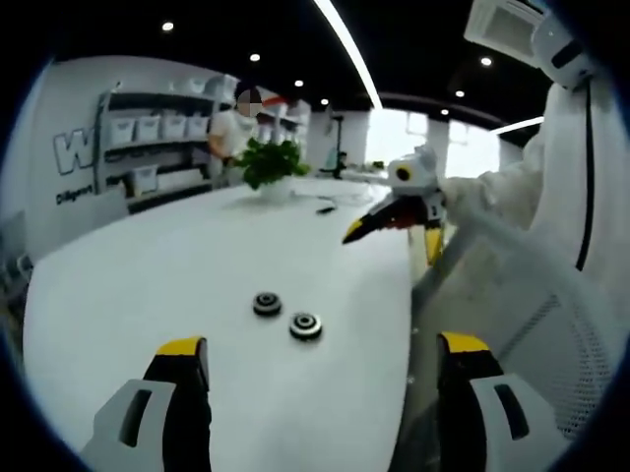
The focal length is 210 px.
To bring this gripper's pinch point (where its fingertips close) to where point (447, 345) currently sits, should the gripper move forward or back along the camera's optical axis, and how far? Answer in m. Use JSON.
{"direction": "back", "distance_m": 0.035}

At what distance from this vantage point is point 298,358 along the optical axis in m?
0.222

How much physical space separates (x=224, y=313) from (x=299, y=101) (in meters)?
4.994

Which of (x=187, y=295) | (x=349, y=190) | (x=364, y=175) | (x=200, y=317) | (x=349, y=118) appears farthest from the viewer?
(x=349, y=118)

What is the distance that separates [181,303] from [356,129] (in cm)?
574.8

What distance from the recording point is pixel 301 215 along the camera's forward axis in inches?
30.02

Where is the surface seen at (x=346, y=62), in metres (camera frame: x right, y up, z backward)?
(0.491, 3.362, -2.839)

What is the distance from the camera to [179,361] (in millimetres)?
65

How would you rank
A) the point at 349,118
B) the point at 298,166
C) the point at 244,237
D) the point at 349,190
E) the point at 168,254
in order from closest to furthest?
the point at 168,254 < the point at 244,237 < the point at 298,166 < the point at 349,190 < the point at 349,118

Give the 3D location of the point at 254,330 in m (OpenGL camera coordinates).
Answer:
(-0.088, -0.121, -0.255)

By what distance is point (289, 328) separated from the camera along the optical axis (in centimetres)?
25.0

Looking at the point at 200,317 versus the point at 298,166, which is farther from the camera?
the point at 298,166

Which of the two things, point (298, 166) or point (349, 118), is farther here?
point (349, 118)

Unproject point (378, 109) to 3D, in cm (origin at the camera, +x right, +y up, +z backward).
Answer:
(153.8, 346.0, -455.6)

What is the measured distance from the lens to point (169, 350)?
7.1 cm

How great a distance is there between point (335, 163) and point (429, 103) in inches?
139.92

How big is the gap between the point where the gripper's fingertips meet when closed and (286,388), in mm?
123

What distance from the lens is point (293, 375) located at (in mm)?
198

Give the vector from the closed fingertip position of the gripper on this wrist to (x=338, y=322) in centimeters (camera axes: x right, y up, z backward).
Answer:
(2.3, -5.7, -16.9)

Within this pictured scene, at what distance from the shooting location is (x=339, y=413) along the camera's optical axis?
0.155m

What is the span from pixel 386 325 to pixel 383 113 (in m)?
5.728

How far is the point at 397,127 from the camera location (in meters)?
4.560

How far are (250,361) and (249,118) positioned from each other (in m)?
1.844

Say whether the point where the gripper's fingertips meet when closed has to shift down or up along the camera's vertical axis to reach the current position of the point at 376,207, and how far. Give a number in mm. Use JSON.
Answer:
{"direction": "up", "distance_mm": 117}

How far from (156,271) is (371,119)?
5.733 metres

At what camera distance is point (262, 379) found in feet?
0.617

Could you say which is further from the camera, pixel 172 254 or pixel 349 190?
pixel 349 190
